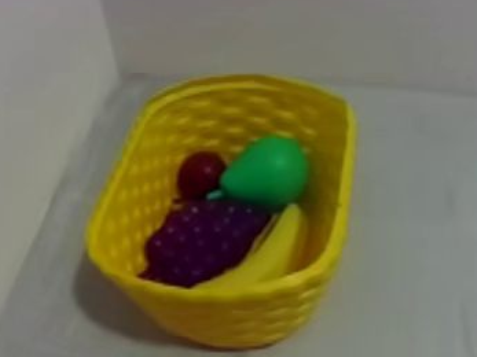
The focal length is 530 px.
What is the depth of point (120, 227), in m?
0.399
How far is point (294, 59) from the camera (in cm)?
61.2
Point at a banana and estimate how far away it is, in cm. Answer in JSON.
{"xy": [275, 249], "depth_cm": 42.0}
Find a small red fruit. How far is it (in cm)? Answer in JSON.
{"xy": [198, 172], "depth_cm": 47.7}
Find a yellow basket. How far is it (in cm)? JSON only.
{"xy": [300, 280], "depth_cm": 34.8}
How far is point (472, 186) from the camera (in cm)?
52.3
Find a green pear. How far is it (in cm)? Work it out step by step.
Location: (268, 172)
Edges: (233, 163), (307, 178)
Apparent size = √((307 - 233)² + (178 - 163)²) = 76 px
True size ≈ 6.8 cm
Distance from the camera = focal length × true size / apparent size = 530 × 6.8 / 76 = 47.4 cm
